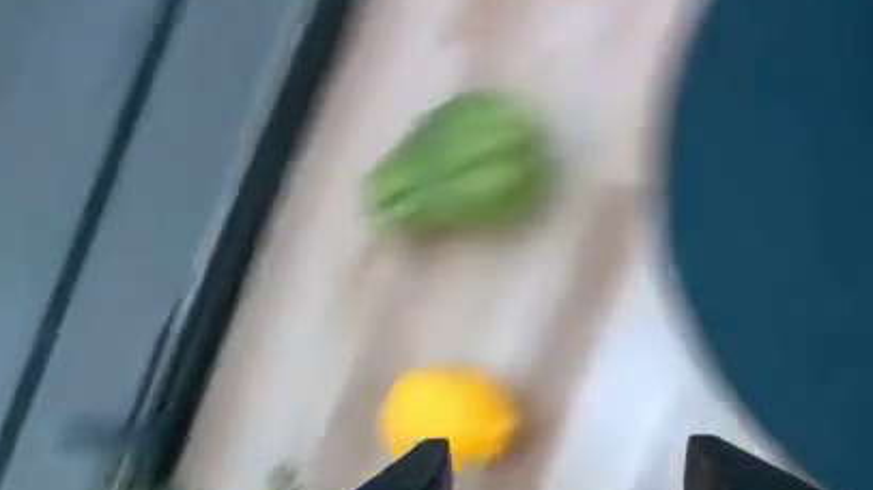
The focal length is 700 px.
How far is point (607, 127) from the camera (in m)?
0.363
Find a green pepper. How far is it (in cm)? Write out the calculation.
Location: (465, 173)
Opposite edges: (453, 97), (463, 225)
Size in the image = √((463 - 453)² + (225 - 97)²) = 128 px
True size ≈ 6.3 cm
Depth = focal length · true size / size in the image = 700 · 6.3 / 128 = 34.5 cm
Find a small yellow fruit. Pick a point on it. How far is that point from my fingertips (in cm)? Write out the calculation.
Where the fingertips would meet: pixel (567, 470), depth ≈ 11.0 cm
Small yellow fruit: pixel (450, 405), depth ≈ 32.7 cm
Forward = object depth - fingertip depth = 32.7 - 11.0 = 21.7 cm
Right of the fingertips ≈ -3.5 cm
Down from the fingertips ≈ 0.7 cm
Straight-line distance = √(forward² + right² + down²) = √(21.7² + (-3.5)² + 0.7²) = 22.0 cm
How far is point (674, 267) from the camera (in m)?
0.338
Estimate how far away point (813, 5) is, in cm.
33.1
